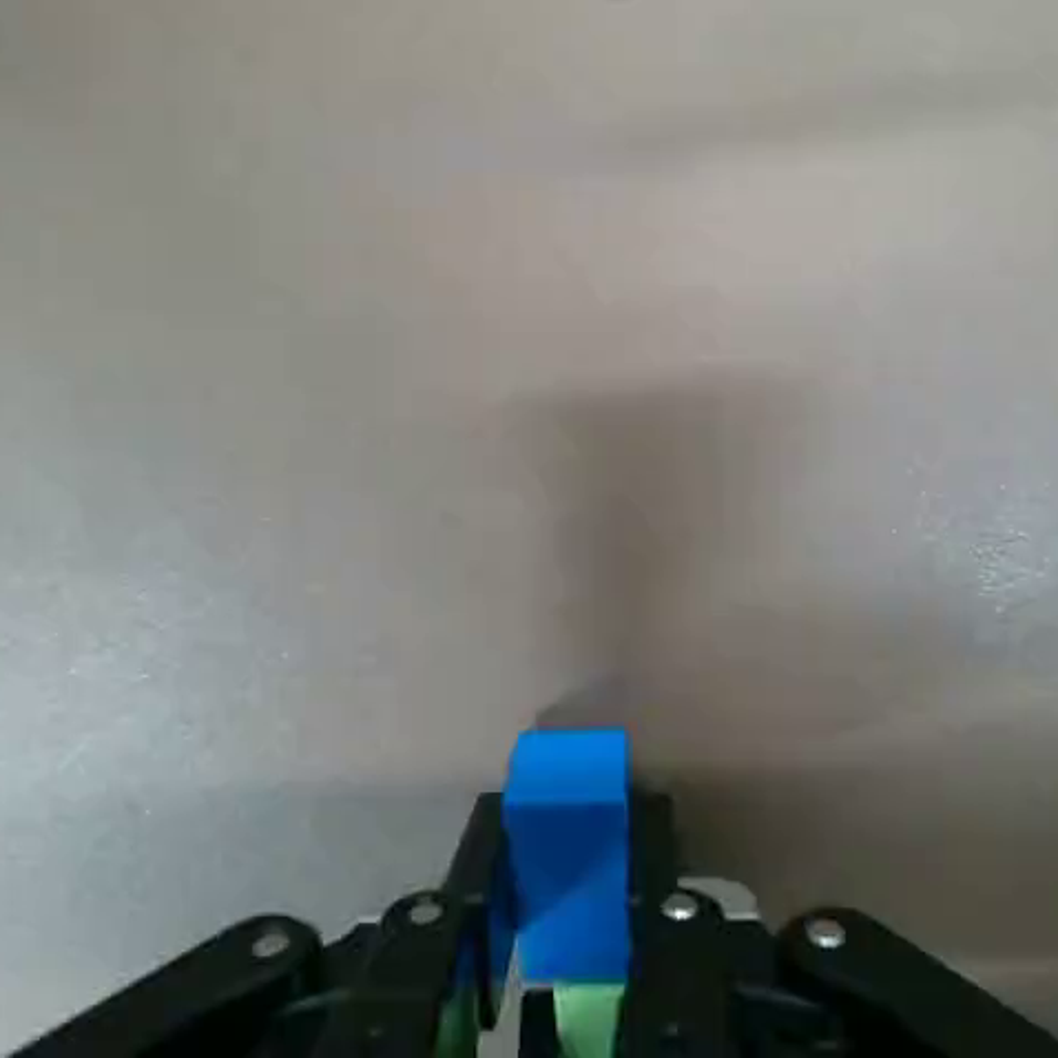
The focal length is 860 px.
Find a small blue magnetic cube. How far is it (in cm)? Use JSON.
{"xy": [567, 782], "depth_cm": 13.2}
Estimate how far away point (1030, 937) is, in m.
0.17
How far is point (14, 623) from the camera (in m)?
0.15
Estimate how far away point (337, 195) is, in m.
0.12
